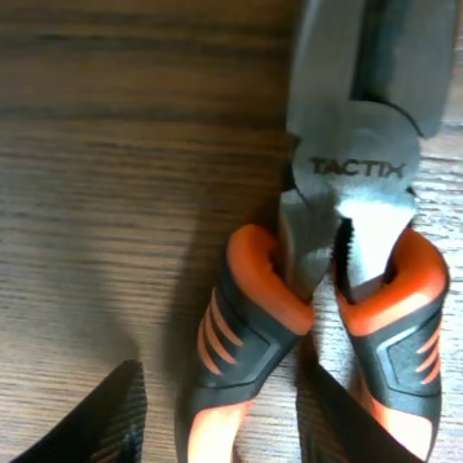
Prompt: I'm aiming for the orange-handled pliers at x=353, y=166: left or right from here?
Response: right

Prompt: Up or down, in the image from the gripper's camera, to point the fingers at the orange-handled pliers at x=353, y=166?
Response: up

